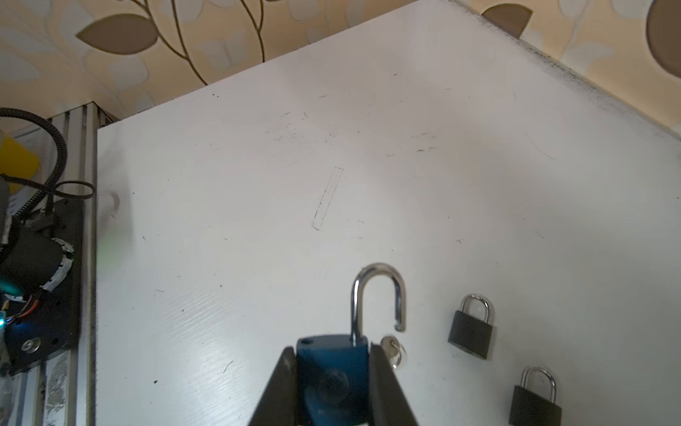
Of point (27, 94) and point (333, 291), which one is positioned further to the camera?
point (27, 94)

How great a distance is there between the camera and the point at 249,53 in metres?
0.549

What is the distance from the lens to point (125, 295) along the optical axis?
308 millimetres

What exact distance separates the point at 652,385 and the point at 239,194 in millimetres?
440

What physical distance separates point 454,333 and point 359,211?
15.3 centimetres

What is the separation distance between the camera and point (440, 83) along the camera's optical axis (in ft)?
1.429

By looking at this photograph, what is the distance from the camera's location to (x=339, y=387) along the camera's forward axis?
0.294ft

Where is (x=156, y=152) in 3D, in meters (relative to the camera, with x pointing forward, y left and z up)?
(0.414, 0.285, 0.088)

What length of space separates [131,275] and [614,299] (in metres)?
0.508

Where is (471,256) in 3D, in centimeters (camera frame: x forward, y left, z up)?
(29.8, -14.0, -4.3)

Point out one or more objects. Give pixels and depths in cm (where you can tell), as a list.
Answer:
- shackle (357, 304)
- blue padlock (332, 374): 9.0 cm

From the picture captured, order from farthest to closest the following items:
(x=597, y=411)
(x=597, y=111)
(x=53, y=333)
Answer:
1. (x=597, y=111)
2. (x=53, y=333)
3. (x=597, y=411)

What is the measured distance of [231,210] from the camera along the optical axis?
1.151 ft

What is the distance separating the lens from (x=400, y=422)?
65 millimetres

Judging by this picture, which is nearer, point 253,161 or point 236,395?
point 236,395

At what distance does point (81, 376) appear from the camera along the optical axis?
0.268m

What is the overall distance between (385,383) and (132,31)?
60.5 centimetres

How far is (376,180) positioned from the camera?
35.6 cm
